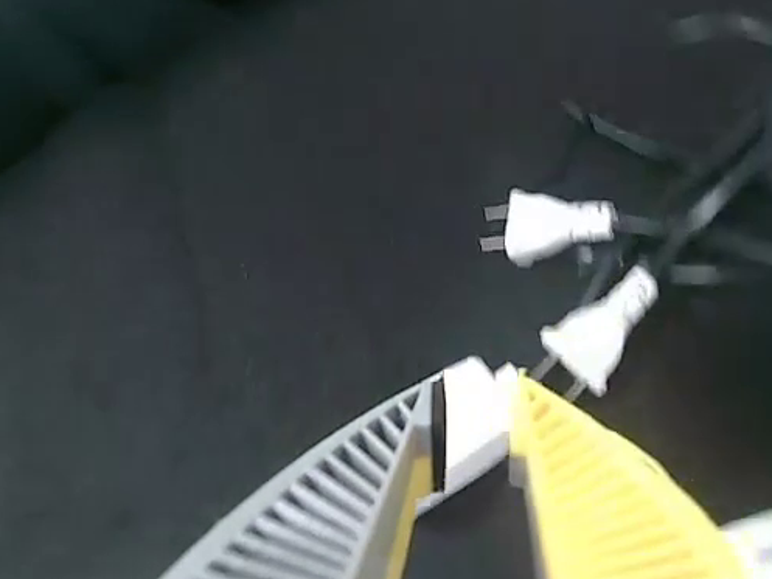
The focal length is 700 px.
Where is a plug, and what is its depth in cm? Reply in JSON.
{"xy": [545, 224], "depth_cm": 24.0}
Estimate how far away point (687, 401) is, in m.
0.205
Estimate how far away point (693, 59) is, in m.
0.256
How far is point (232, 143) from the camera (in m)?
0.330
